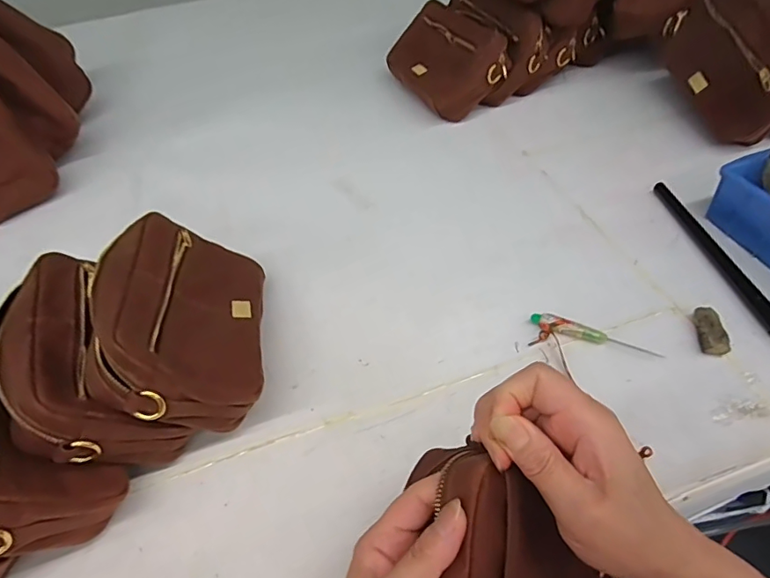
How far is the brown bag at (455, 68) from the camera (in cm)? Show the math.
Opposite edges: (409, 24), (494, 91)
True span ≈ 16.0 cm
Apparent span = √((494 − 409)² + (91 − 24)²) = 108 px
Focal length ≈ 490 px
Distance = focal length × true span ÷ apparent span = 490 × 16.0 ÷ 108 = 72.6 cm
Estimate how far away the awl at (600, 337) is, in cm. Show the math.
Opposite edges: (537, 339), (662, 357)
True span ≈ 11.5 cm
Apparent span = √((662 − 537)² + (357 − 339)²) = 126 px
Distance = focal length × true span ÷ apparent span = 490 × 11.5 ÷ 126 = 44.7 cm
